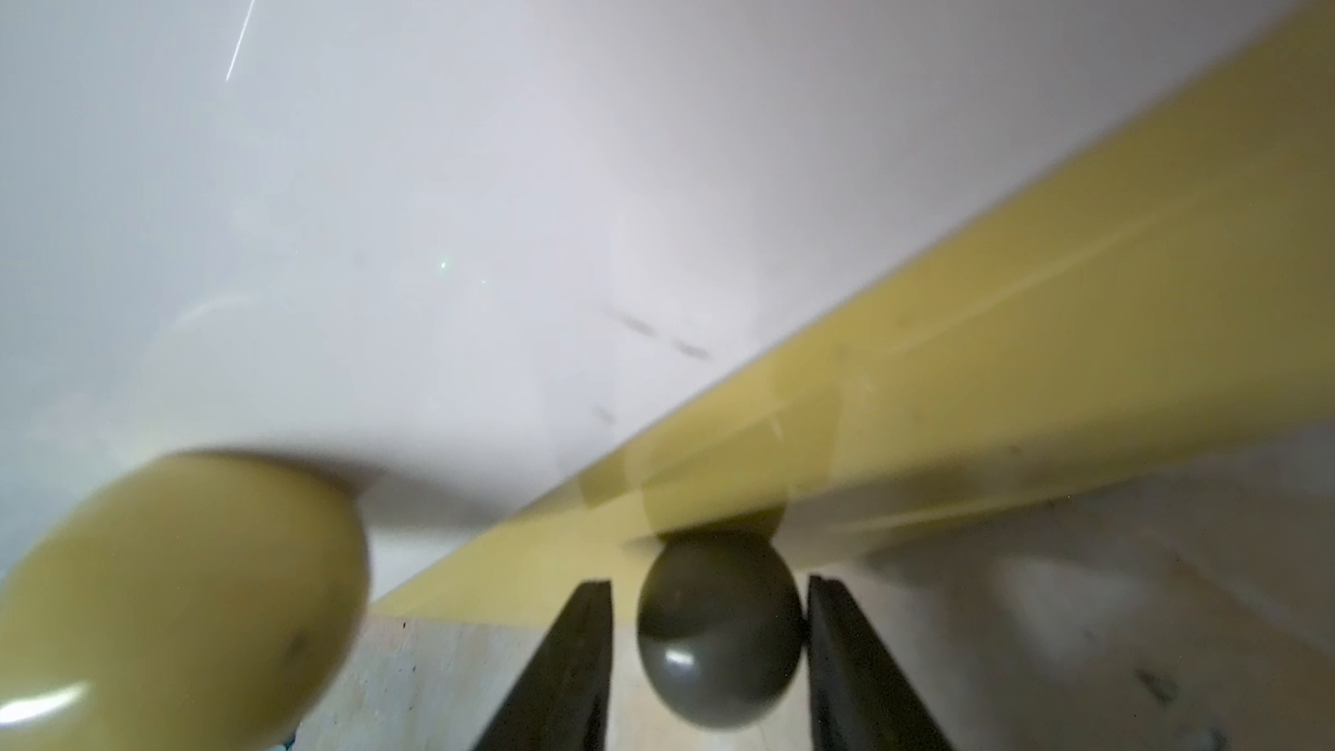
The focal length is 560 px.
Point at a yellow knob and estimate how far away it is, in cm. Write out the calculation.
Location: (166, 632)
Endpoints: (67, 518), (273, 745)
Apparent size = sqrt((273 - 67)^2 + (745 - 518)^2) = 307 px
Actual size: about 2.7 cm
Depth = focal length * actual size / apparent size = 560 * 2.7 / 307 = 4.9 cm
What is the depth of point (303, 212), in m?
0.04
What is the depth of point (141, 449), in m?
0.06
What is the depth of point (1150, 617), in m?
0.08
